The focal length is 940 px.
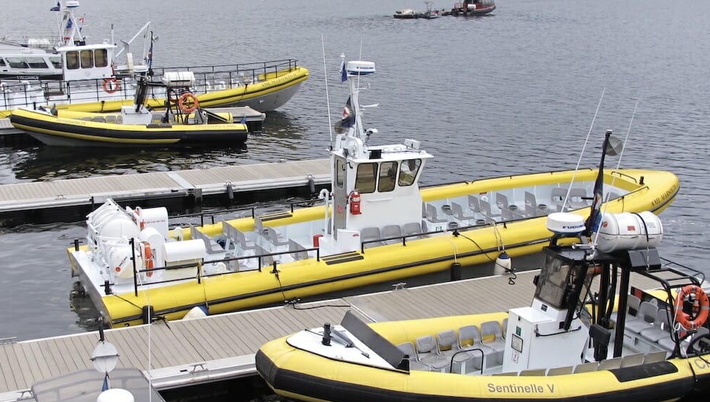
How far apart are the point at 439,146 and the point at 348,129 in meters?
15.8

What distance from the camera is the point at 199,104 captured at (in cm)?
3452

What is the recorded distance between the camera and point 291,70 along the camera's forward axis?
38.9 metres

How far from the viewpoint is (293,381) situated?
11.3 m

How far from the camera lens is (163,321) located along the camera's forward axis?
14.9 meters

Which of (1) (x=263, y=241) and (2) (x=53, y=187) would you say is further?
(2) (x=53, y=187)

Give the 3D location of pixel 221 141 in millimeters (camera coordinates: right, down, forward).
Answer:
(-4382, -1945, 31111)

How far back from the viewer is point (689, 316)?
12982 mm

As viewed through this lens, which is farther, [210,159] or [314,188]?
[210,159]

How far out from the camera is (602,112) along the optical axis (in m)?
40.3

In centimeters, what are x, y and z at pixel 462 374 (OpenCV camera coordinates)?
(144, 231, 1251)

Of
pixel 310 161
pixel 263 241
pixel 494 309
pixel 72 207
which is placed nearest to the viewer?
pixel 494 309

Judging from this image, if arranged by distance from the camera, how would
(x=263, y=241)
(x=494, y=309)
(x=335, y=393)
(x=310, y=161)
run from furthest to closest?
(x=310, y=161), (x=263, y=241), (x=494, y=309), (x=335, y=393)

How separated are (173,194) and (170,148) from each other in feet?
23.3

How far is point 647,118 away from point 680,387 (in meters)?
28.0

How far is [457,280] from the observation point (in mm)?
17289

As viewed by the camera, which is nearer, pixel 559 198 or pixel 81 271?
pixel 81 271

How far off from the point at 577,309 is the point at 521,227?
5.47m

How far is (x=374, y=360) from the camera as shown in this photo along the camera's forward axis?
1179 cm

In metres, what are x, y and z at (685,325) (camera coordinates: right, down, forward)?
(4.59, 1.73, 12.92)

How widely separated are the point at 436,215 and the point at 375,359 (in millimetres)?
7824

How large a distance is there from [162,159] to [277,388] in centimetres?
1939

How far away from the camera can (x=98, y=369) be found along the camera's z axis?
9.16 m
